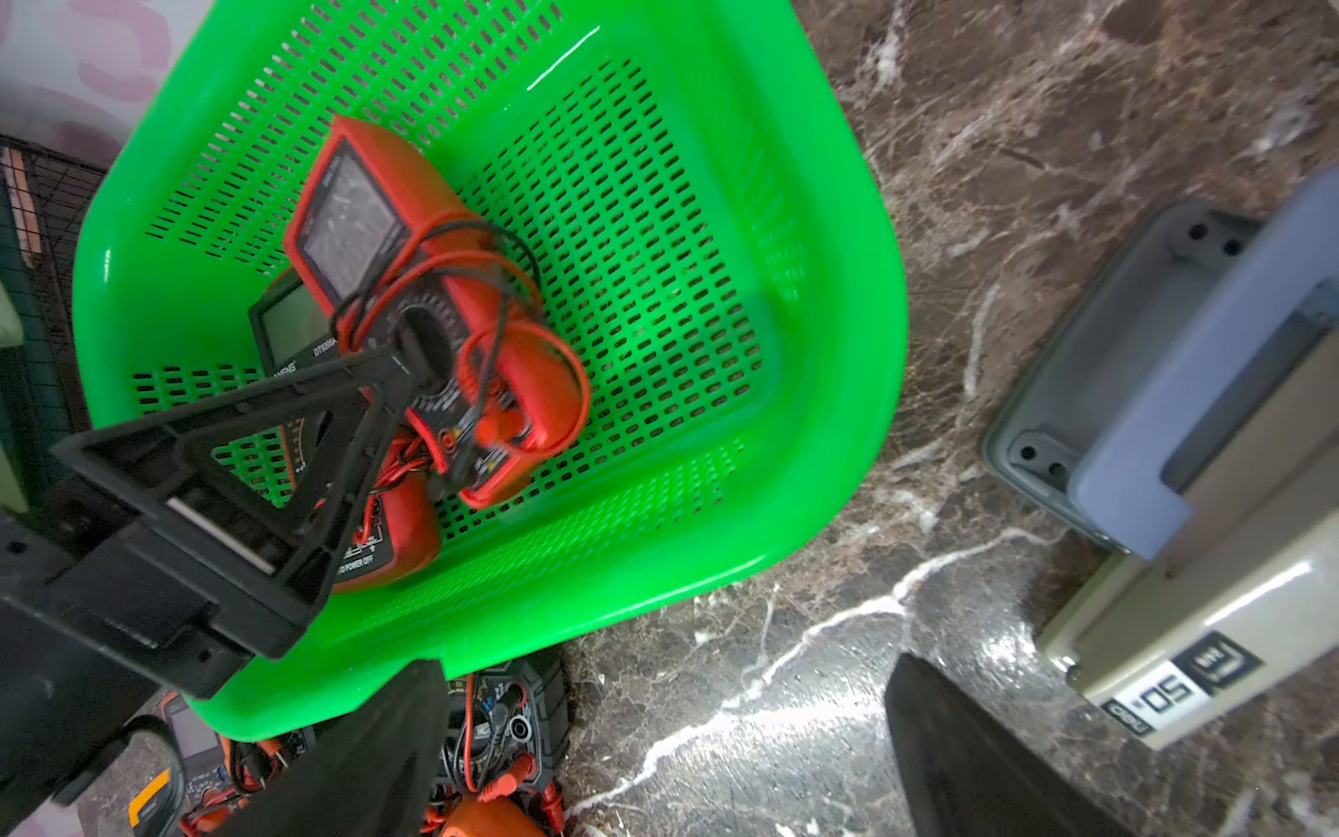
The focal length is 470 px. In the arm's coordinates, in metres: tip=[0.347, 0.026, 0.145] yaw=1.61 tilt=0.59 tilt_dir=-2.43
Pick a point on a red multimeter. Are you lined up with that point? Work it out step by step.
Red multimeter: at (434, 290)
Where the gripper would land: (777, 533)
Error right in the picture ≈ -0.146 m
Error up in the picture ≈ 0.104 m
Picture right, in the arm's axes = (cos(yaw), sin(yaw)) = (cos(1.61), sin(1.61)) = (-0.039, 0.999)
Picture up, in the arm's axes = (-sin(yaw), cos(yaw)) = (-0.999, -0.039)
Move = error right * picture right + error up * picture up = -0.146 * (-0.039, 0.999) + 0.104 * (-0.999, -0.039) = (-0.098, -0.150) m
Target = tip + move = (0.347, 0.026) + (-0.098, -0.150) = (0.249, -0.124) m
Distance to move = sqrt((-0.098)^2 + (-0.150)^2) = 0.179 m
Lined up (within 0.02 m)? 0.179 >= 0.02, so no
